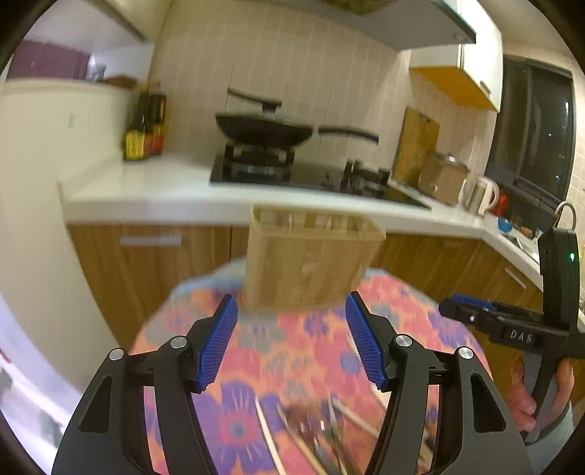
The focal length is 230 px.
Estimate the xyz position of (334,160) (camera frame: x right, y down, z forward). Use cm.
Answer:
(20.8, -40.4, 104.3)

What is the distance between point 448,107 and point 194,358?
1709mm

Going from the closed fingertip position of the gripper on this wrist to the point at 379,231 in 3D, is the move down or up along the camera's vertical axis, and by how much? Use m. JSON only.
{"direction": "up", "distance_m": 0.051}

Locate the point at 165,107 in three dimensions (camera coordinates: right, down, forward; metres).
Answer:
(-0.474, -0.502, 0.630)

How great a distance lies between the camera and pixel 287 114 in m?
0.872

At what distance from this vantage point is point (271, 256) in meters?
0.269

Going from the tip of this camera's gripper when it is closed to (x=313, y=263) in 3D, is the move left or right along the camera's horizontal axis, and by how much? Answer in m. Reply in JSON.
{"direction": "right", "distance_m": 0.028}

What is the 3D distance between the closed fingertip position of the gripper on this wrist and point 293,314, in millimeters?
219

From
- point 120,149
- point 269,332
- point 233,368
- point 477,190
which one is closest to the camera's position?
point 233,368

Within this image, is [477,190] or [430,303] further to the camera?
[477,190]

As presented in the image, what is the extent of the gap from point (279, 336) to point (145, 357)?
249mm

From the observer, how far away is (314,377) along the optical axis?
246 mm

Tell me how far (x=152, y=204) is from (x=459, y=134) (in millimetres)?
1702

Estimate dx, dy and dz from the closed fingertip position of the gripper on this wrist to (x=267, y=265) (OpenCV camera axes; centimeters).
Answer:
(-3.1, -0.6, 14.7)

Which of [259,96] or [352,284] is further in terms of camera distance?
[259,96]

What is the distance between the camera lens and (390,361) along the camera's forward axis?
0.068m

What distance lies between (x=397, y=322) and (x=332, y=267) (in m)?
0.179

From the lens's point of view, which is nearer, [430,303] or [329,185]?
[430,303]

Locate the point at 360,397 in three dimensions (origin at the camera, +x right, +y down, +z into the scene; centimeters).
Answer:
(8.7, 19.7, 22.6)

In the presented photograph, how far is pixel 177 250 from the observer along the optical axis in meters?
0.432

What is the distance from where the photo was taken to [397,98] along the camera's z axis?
936 mm

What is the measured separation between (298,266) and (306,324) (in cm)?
10.0

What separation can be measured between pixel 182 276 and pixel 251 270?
0.274 metres

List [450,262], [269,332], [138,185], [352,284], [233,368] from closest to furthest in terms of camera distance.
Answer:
[233,368], [269,332], [352,284], [138,185], [450,262]

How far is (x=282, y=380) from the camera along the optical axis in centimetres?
23.6

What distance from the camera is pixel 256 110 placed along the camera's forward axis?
2.718ft

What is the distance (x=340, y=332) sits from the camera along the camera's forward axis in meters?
0.320
